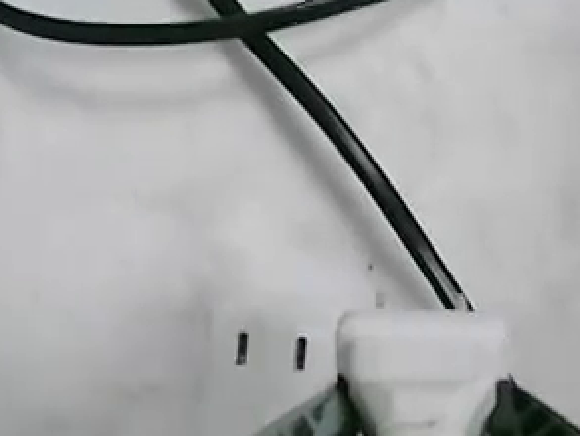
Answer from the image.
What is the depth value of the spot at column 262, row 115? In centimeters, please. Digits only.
20.9
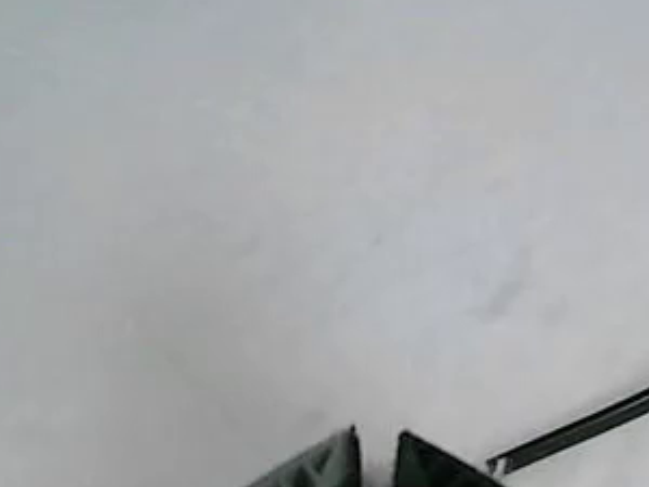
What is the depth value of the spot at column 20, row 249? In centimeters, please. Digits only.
23.4
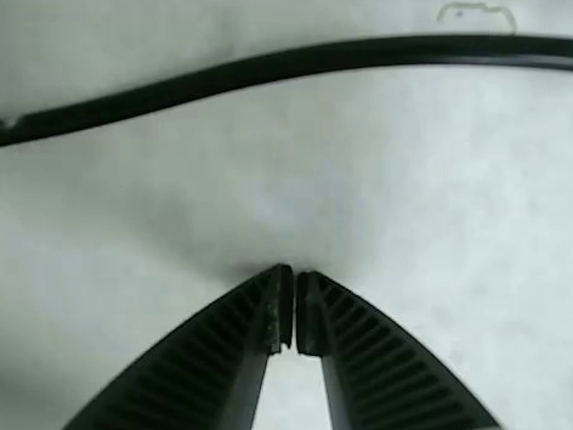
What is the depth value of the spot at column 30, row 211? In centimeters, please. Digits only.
11.9
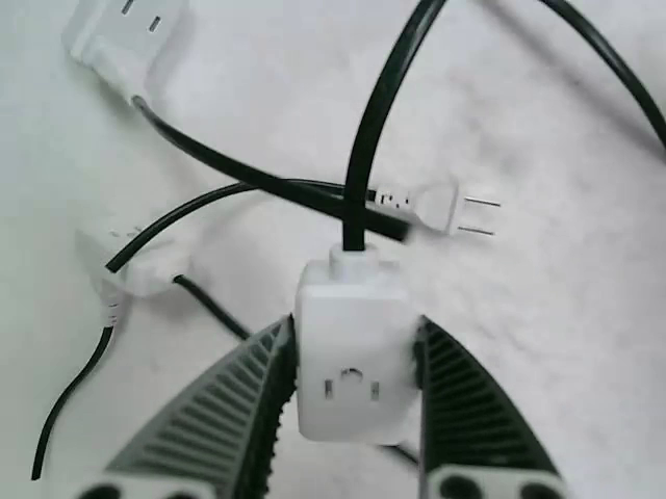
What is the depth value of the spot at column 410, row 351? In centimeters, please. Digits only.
12.2
